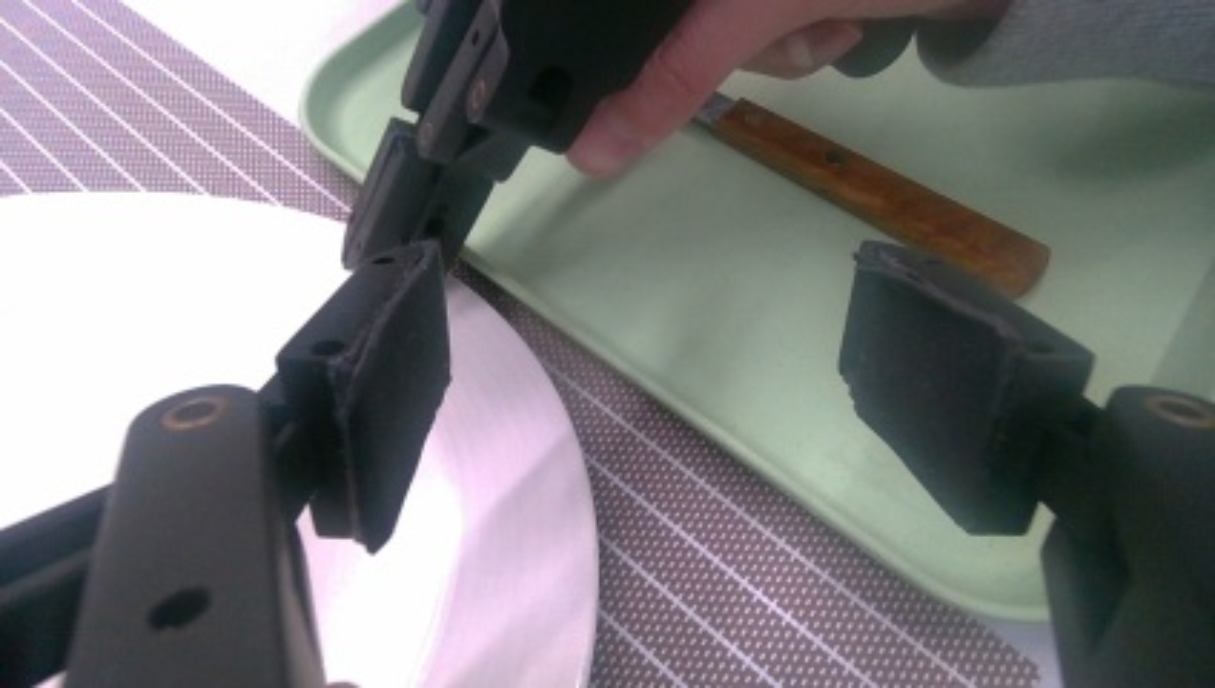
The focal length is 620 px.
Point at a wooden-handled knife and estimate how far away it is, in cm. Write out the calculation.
Position in the image: (875, 196)
Edge pixels: (859, 215), (883, 166)
Size in pixels = sqrt((883 - 859)**2 + (215 - 166)**2) = 55 px
Physical size ~ 1.6 cm
Depth = focal length * physical size / size in pixels = 620 * 1.6 / 55 = 18.0 cm
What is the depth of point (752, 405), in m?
0.157
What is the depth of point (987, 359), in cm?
7.9
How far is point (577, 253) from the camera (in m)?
0.182
